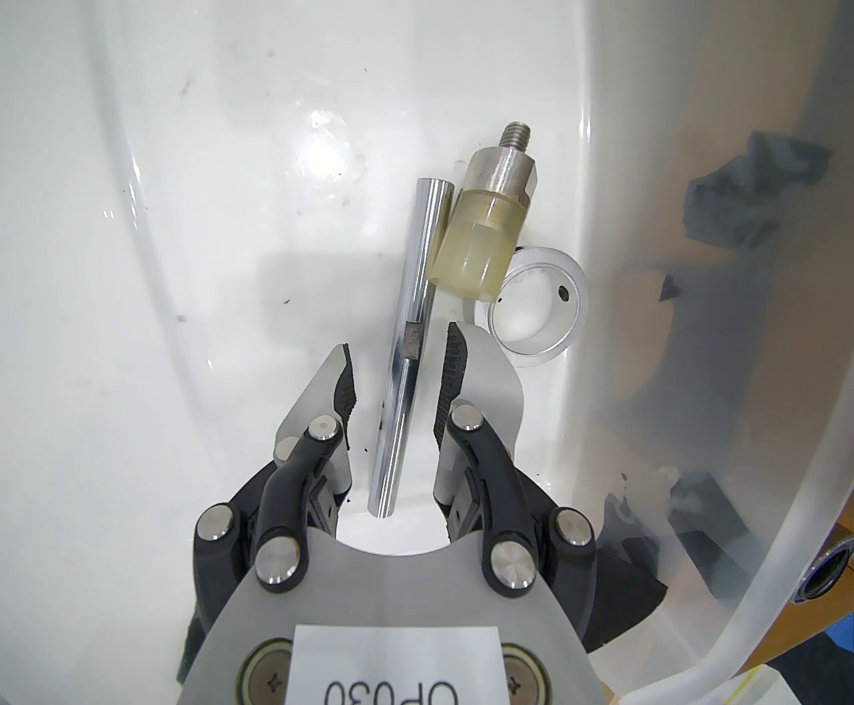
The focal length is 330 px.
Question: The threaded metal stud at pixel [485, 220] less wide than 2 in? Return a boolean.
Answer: True

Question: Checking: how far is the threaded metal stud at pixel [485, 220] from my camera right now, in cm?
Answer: Roughly 10.8 cm.

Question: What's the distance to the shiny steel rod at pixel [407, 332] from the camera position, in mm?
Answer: Roughly 134 mm.

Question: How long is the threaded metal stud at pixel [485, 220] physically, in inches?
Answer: Roughly 2.6 in.

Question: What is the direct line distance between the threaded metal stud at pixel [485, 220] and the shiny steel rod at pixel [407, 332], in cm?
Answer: Roughly 5.2 cm.

